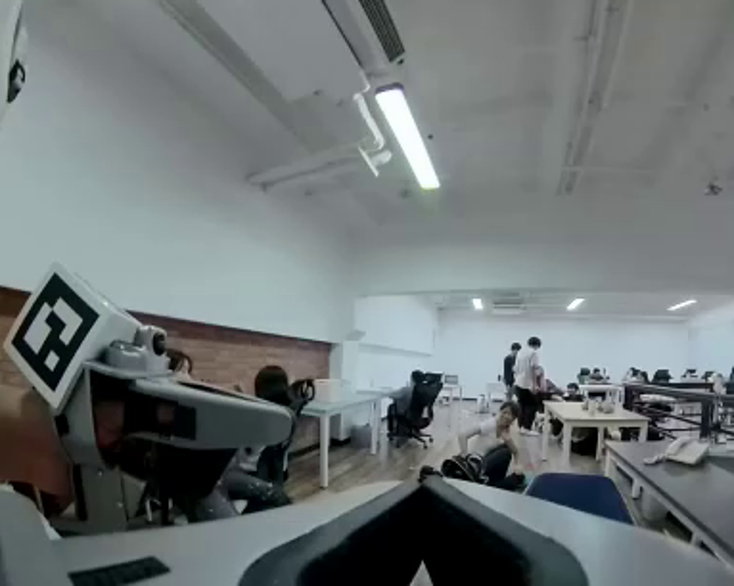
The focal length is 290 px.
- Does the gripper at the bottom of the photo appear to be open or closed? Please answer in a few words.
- It appears closed, with the tips together.
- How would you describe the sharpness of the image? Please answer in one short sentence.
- The image is somewhat soft and blurry, with little fine detail in the background.
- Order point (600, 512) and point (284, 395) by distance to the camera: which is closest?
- Point (600, 512) is nearer.
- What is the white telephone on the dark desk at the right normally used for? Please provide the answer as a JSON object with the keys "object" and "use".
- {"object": "telephone", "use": "making and receiving voice calls"}
